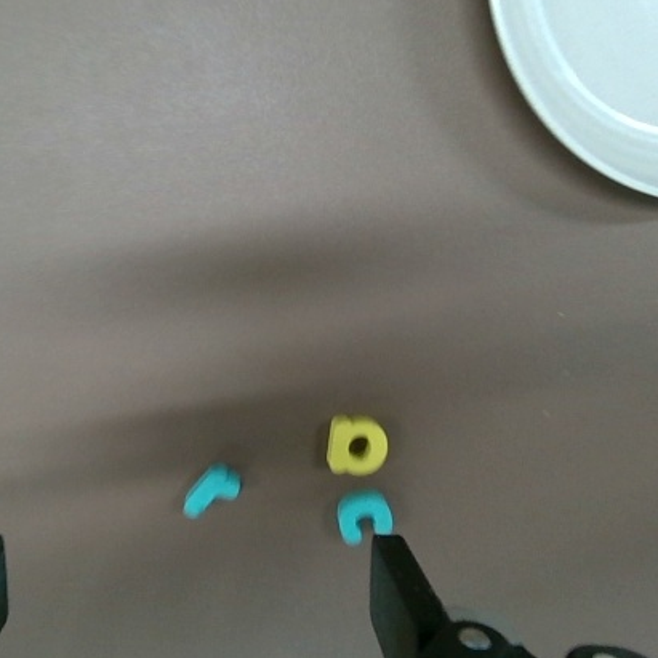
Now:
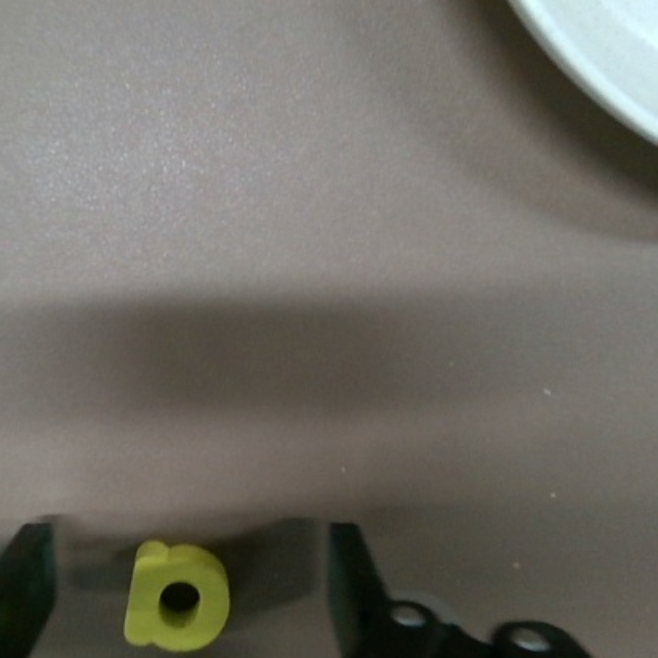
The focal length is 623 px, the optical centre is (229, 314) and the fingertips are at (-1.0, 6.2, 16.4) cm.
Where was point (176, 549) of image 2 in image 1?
[354, 418]
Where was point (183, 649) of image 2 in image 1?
[364, 473]
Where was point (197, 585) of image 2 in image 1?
[368, 436]
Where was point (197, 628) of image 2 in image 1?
[371, 461]
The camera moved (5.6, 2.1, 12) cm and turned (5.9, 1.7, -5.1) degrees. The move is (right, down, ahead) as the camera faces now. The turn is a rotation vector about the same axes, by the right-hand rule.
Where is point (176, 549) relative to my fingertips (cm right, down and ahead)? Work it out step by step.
Same point in image 1: (354, 418)
Lens distortion: small
Corrected for the turn = (354, 418) rotated by (-5.9, -1.7, 5.1) degrees = (325, 495)
Shift in x = 325 − 176 = 149 px
Pixels from centre = 325 − 229 = 96 px
Depth = (focal length × move right − pixels from centre × move ahead) ÷ shift = (623 × 5.6 − 96 × 12) ÷ 149 = (3488.8 − 1152) ÷ 149 = 2336.8 ÷ 149 = 15.7 cm
Right of the camera = (x − centre x) × depth ÷ focal length = (176 − 229) × 15.7 ÷ 623 = -1.3 cm
Down from the camera = (y − centre y) × depth ÷ focal length = (549 − 314) × 15.7 ÷ 623 = 5.9 cm
From the fingertips = (right, down, depth) − fingertips = (-1.3, 5.9, 15.7) − (-1.0, 6.2, 16.4) = (-0.3, -0.3, -0.7) cm
Would the fingertips close on that exact spot? yes
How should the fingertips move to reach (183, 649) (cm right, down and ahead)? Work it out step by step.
Same point in image 1: (364, 473)
Lens distortion: small
Corrected for the turn = (364, 473) rotated by (-5.9, -1.7, 5.1) degrees = (331, 553)
Shift in x = 331 − 183 = 148 px
Pixels from centre = 331 − 229 = 102 px
Depth = (focal length × move right − pixels from centre × move ahead) ÷ shift = (623 × 5.6 − 102 × 12) ÷ 148 = (3488.8 − 1224) ÷ 148 = 2264.8 ÷ 148 = 15.3 cm
Right of the camera = (x − centre x) × depth ÷ focal length = (183 − 229) × 15.3 ÷ 623 = -1.1 cm
Down from the camera = (y − centre y) × depth ÷ focal length = (649 − 314) × 15.3 ÷ 623 = 8.2 cm
From the fingertips = (right, down, depth) − fingertips = (-1.1, 8.2, 15.3) − (-1.0, 6.2, 16.4) = (-0.1, 2.0, -1.1) cm
Would the fingertips close on that exact spot? no
